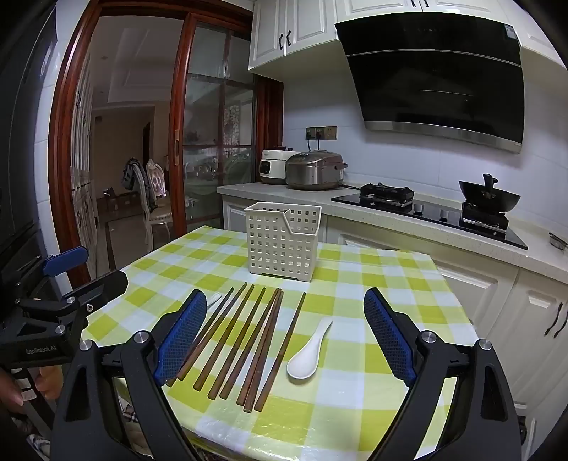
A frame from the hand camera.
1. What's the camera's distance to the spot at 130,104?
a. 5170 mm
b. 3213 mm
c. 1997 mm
b
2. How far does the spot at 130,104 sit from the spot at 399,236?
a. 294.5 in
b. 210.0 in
b
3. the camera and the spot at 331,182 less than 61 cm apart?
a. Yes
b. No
b
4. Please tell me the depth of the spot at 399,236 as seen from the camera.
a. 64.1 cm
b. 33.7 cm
a
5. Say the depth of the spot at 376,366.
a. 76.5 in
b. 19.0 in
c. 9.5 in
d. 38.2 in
c
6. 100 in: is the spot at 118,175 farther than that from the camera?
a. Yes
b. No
a
